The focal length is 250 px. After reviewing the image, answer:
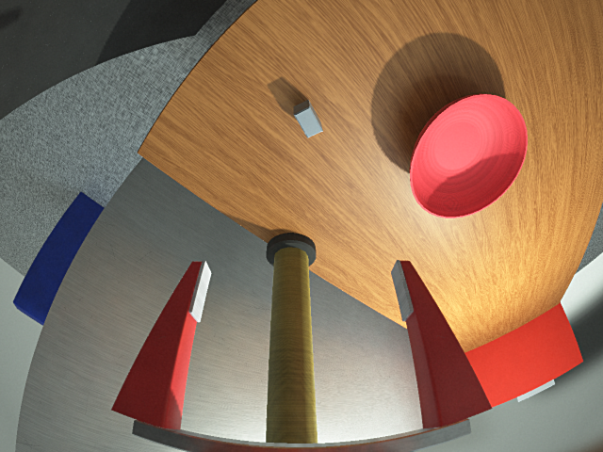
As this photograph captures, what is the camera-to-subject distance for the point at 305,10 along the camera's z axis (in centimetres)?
19.5

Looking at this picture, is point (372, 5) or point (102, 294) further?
point (102, 294)

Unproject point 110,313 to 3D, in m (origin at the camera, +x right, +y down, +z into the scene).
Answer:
(-0.299, 0.137, 0.302)

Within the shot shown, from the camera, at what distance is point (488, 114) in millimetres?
254

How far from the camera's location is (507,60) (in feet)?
0.672

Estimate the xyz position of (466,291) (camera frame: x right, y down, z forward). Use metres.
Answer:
(0.497, 0.197, 0.633)

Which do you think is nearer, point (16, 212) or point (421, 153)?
point (421, 153)

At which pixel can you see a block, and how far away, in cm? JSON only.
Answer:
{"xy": [307, 119], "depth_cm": 25.9}

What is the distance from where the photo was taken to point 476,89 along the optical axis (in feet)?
0.801

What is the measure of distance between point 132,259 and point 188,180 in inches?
7.38

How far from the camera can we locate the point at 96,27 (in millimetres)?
209

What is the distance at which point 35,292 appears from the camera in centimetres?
72.5

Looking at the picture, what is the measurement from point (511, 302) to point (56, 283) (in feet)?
7.034

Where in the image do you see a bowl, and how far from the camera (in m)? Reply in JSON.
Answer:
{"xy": [467, 155], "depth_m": 0.314}

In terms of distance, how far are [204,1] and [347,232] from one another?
747mm

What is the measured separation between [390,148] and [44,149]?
5.986 feet

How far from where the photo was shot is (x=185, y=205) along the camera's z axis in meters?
0.541

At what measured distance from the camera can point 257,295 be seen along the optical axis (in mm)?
584

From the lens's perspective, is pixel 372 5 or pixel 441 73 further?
pixel 441 73
